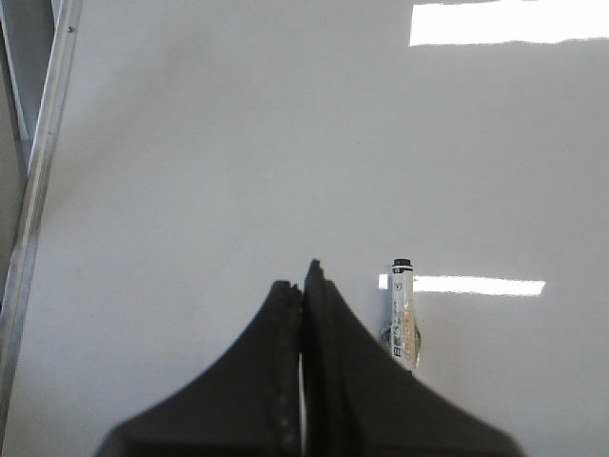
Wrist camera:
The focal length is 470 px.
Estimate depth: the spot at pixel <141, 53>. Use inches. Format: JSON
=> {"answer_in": 17.8}
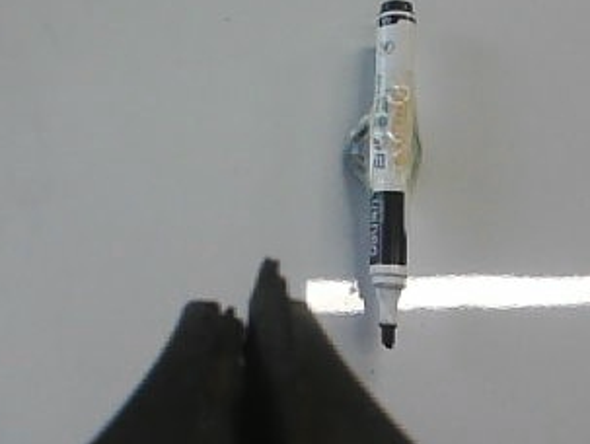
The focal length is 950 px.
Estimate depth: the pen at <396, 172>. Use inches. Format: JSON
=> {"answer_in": 14.6}
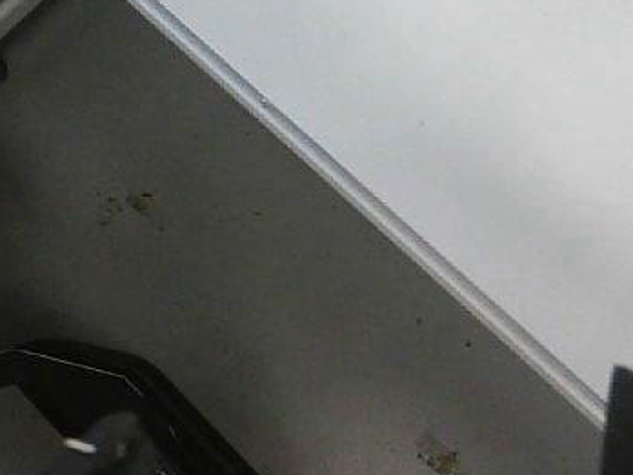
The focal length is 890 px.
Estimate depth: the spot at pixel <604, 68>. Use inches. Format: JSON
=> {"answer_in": 13.4}
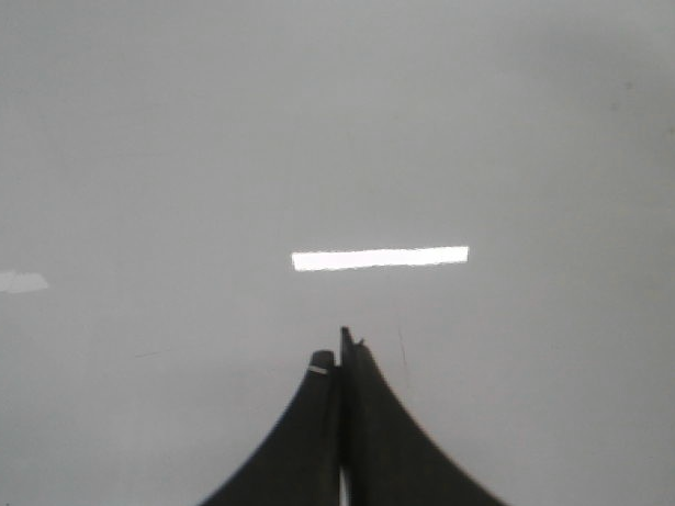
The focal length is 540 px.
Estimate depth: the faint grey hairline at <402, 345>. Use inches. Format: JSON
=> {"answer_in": 14.4}
